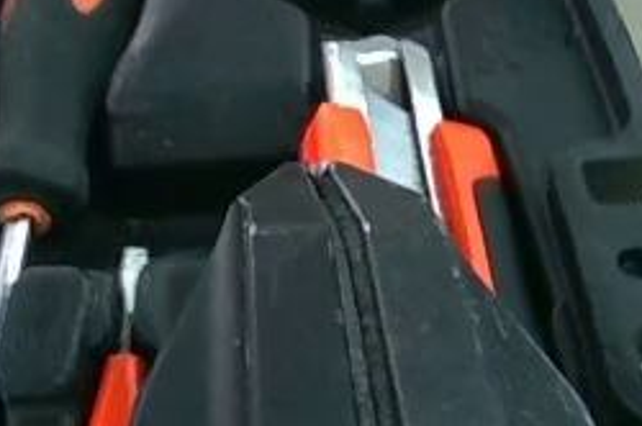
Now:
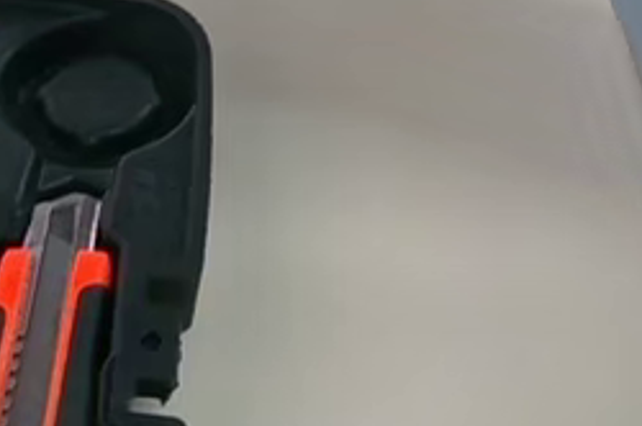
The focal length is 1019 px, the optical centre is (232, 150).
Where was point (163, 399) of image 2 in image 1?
out of view
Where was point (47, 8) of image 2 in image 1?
out of view
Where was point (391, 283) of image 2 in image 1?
out of view
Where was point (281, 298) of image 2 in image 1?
out of view
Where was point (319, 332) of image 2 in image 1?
out of view
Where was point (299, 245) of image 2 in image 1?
out of view
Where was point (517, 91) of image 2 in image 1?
out of view
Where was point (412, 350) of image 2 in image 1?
out of view
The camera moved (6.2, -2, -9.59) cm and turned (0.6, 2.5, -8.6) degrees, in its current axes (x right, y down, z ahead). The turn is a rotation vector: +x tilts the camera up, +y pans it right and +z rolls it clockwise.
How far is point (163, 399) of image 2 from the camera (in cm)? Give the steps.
Match in image 1: out of view, so can't triangulate
Depth ≈ 22.9 cm
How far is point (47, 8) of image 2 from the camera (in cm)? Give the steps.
Match in image 1: out of view, so can't triangulate
Depth ≈ 31.1 cm
